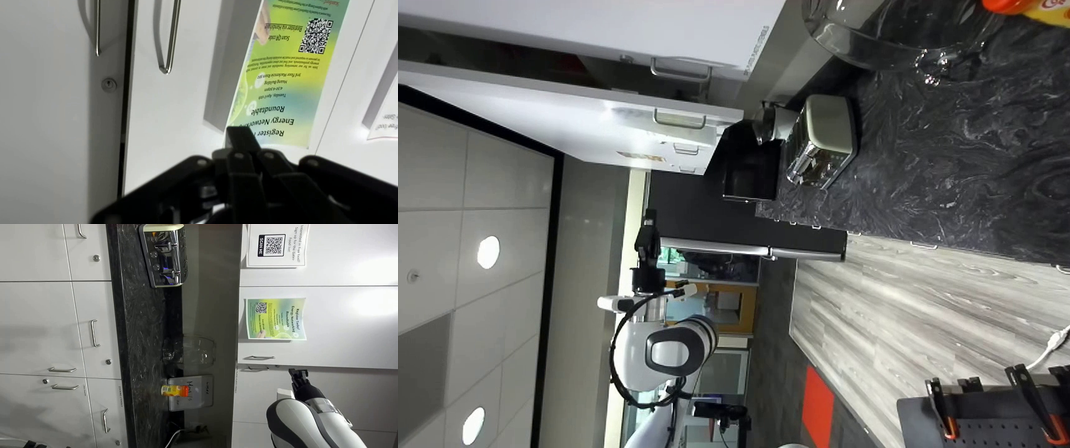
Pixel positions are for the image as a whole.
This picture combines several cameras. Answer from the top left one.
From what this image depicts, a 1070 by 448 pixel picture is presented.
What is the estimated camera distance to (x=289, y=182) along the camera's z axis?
0.329 ft

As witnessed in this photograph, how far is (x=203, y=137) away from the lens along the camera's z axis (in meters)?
0.462

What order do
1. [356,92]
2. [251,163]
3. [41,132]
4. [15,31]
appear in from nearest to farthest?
[251,163]
[15,31]
[41,132]
[356,92]

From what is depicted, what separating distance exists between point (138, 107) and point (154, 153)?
8.9 cm

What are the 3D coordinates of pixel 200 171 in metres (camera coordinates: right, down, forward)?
(0.000, 0.025, 0.113)

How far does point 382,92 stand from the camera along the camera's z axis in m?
0.517

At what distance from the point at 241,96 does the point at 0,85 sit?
360 millimetres

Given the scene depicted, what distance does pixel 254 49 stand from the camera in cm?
41.8

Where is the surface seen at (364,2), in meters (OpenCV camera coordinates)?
(0.266, -0.177, 0.442)

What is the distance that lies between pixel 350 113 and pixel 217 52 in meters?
0.300

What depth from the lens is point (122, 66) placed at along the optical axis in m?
0.393

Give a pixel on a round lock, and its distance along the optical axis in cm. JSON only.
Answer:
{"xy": [109, 84], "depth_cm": 39.9}

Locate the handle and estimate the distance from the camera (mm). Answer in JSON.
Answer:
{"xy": [174, 30], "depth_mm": 372}

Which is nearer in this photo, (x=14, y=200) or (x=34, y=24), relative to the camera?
(x=34, y=24)

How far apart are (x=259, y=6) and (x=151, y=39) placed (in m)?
0.160

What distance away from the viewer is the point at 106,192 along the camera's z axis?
1.573 ft

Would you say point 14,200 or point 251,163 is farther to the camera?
point 14,200

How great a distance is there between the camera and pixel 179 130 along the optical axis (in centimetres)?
44.6

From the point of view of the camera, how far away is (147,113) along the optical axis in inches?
16.56
